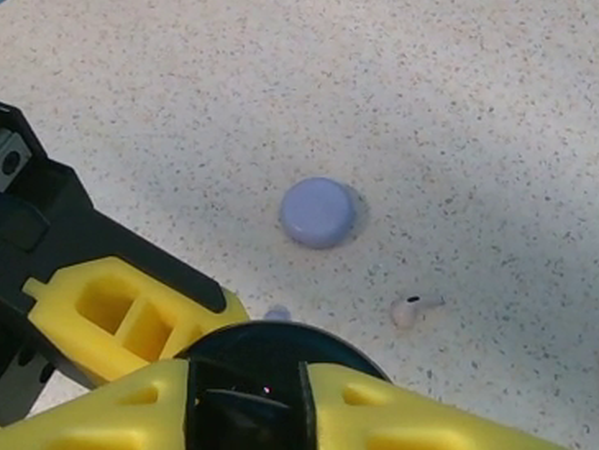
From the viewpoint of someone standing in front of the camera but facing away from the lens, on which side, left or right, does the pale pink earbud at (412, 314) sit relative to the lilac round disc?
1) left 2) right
2
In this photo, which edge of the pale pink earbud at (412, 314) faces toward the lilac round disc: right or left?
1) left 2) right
1
